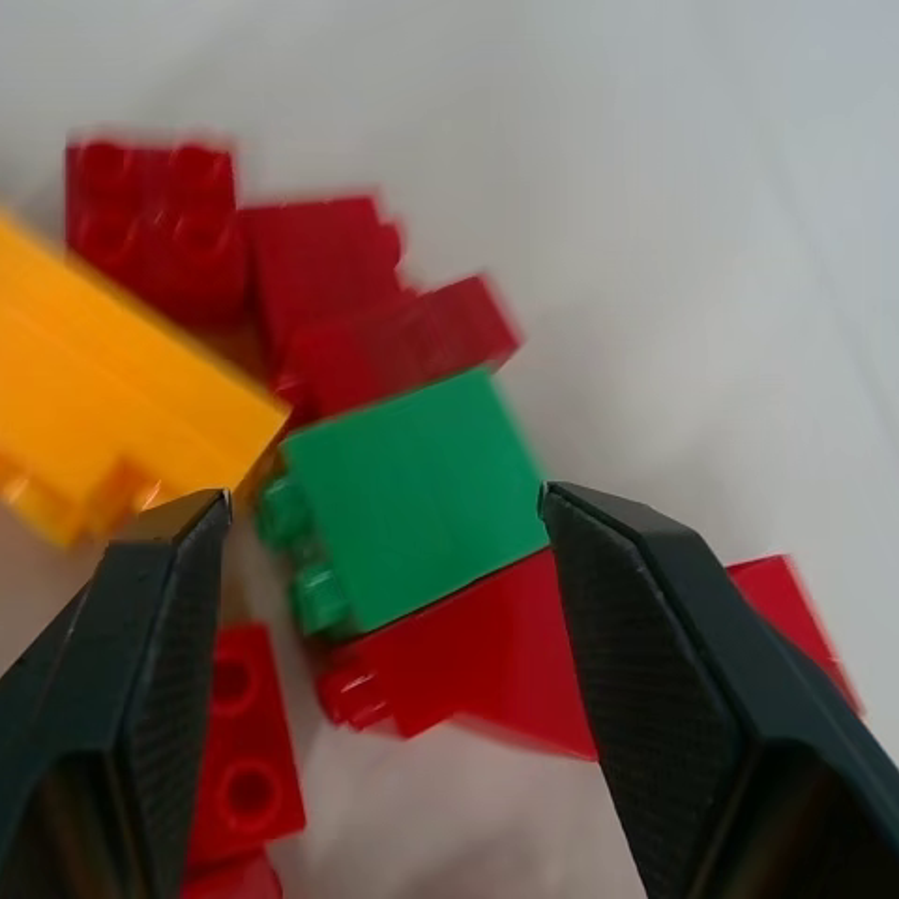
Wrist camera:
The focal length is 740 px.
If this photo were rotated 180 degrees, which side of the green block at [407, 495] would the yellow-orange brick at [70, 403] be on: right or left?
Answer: right
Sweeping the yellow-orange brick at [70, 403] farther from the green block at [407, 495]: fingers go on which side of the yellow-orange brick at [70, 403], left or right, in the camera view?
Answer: right
